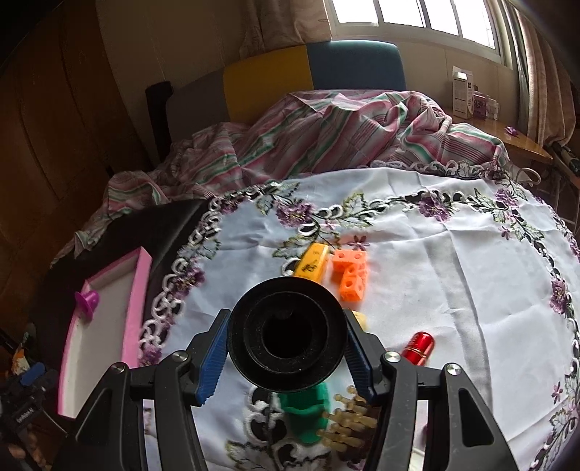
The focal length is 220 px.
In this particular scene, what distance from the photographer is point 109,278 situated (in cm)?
34.9

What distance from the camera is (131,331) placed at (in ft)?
0.744

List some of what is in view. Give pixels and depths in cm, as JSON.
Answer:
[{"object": "black cap", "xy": [286, 335], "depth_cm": 10.1}]

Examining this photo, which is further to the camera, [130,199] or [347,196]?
[130,199]

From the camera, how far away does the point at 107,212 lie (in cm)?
61.9

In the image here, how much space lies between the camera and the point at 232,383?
19.3 centimetres

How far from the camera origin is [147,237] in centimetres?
44.6

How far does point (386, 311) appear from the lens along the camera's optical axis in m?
0.216

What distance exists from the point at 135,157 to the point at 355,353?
1.709 metres

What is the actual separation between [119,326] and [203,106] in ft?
3.193

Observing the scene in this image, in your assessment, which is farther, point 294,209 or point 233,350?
point 294,209

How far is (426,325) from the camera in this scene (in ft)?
0.623

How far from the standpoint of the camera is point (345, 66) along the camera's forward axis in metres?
0.608

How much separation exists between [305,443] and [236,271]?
0.744ft

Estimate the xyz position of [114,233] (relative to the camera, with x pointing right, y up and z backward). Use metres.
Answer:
(-0.522, 0.059, -0.533)

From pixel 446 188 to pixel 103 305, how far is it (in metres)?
0.668

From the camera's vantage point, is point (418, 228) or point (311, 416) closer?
point (311, 416)

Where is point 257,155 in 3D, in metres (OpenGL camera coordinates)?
(-0.082, 0.294, -0.625)
